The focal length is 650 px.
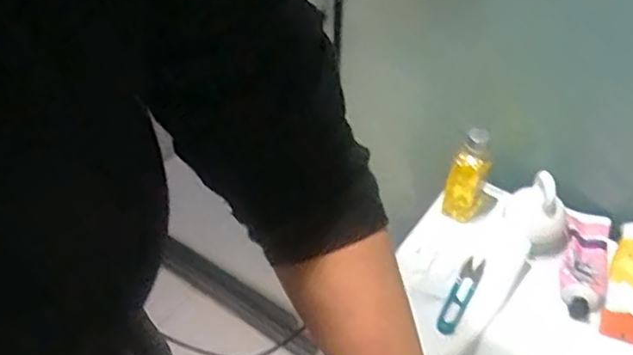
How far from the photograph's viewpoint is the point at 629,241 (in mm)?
715

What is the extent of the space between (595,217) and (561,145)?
11.0 centimetres

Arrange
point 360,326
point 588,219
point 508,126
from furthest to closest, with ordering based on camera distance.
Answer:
1. point 508,126
2. point 588,219
3. point 360,326

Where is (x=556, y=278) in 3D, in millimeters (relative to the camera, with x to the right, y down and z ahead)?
(261, 110, 701)

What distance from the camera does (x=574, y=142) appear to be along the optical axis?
81.7cm

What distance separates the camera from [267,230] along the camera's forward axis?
408 millimetres

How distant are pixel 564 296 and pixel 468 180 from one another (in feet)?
0.533

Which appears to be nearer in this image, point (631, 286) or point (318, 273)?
point (318, 273)

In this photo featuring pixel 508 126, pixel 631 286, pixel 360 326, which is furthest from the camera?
pixel 508 126

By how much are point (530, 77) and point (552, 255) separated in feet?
0.708

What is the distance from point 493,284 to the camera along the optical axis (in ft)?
2.260

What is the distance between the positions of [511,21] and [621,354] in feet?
1.240

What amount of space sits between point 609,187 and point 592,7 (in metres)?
0.245

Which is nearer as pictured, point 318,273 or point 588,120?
point 318,273

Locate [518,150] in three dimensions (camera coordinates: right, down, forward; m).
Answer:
(0.265, -0.035, 0.848)

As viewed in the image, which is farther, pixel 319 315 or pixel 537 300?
pixel 537 300

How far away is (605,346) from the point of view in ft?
2.159

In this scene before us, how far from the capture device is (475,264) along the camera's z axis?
0.711 metres

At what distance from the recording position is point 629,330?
2.151ft

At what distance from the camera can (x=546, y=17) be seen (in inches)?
28.03

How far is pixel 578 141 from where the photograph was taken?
814 millimetres

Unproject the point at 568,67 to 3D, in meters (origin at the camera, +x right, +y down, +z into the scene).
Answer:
(0.291, -0.127, 0.743)

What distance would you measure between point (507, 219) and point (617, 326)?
0.153 meters
